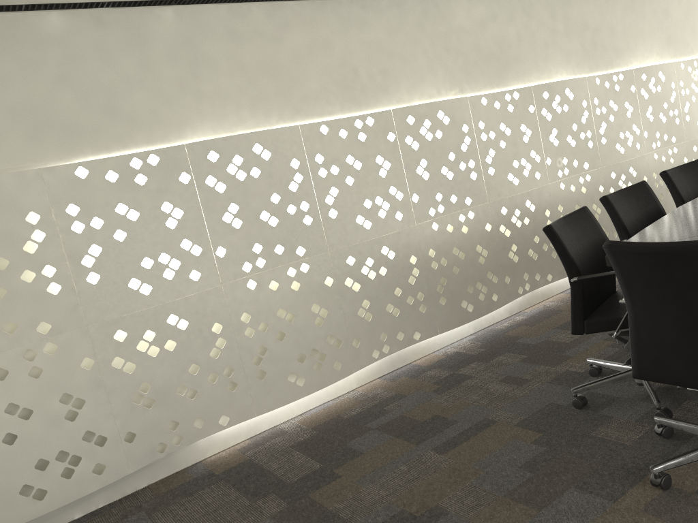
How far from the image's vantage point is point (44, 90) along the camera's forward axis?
2.43 m

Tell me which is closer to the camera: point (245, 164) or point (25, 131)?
point (25, 131)

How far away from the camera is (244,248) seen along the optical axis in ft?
9.32

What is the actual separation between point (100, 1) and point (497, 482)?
239 centimetres

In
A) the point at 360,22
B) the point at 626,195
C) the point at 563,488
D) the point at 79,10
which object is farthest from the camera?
the point at 360,22

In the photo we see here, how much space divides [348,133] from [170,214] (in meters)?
1.06

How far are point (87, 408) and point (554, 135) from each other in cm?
335

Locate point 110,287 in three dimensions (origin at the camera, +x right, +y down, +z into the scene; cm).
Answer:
(-99, 11, 249)

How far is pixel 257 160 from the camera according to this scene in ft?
9.37

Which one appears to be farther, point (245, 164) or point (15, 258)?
point (245, 164)

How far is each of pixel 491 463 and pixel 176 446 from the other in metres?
1.37

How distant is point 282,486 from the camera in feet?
7.72

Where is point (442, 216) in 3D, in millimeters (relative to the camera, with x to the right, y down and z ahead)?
(549, -266, 3542)

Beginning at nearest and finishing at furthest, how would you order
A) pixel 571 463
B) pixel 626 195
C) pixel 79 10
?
pixel 571 463
pixel 79 10
pixel 626 195

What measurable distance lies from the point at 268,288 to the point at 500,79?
2108 mm

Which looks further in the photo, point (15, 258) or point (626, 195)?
point (626, 195)

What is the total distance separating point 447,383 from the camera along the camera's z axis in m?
3.02

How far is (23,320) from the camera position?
234 centimetres

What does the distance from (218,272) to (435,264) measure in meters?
1.37

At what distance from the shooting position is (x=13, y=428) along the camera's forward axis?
2.31 meters

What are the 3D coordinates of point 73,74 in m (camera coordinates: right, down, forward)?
(-1.13, -0.77, 2.49)

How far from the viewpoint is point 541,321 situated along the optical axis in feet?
11.9

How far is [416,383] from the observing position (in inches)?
123
